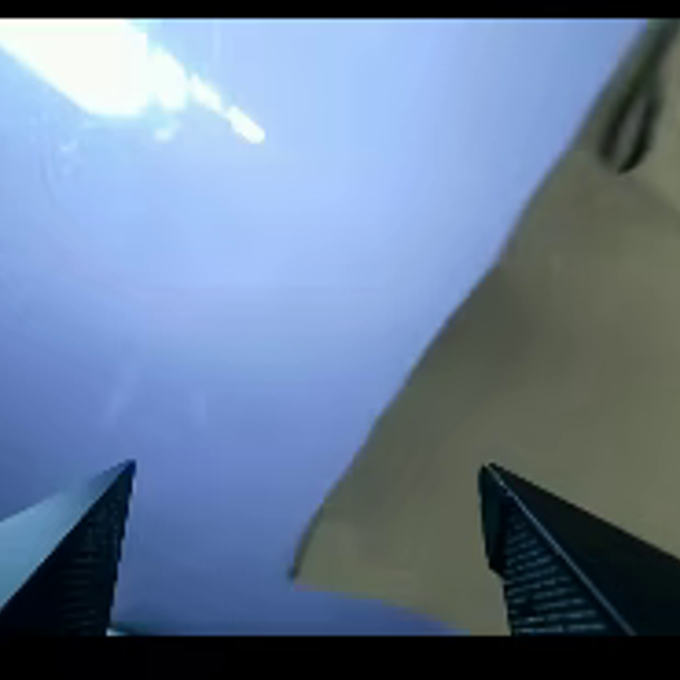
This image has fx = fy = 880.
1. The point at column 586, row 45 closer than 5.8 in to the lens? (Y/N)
N
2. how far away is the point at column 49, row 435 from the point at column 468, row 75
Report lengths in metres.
0.160 m
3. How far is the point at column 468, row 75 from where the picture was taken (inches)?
9.4 in
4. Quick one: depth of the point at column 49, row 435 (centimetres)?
26.5 cm
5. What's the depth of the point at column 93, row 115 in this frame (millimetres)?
228 mm
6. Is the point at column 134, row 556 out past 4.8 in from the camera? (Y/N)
Y
